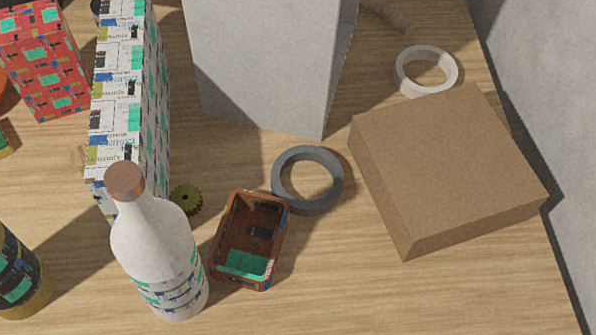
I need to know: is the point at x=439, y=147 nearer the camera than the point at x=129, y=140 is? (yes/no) No
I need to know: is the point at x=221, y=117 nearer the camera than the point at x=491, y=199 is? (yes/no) No
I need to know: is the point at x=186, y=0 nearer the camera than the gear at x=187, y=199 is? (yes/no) Yes
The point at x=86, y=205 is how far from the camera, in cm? I'd estimate 75.9 centimeters.
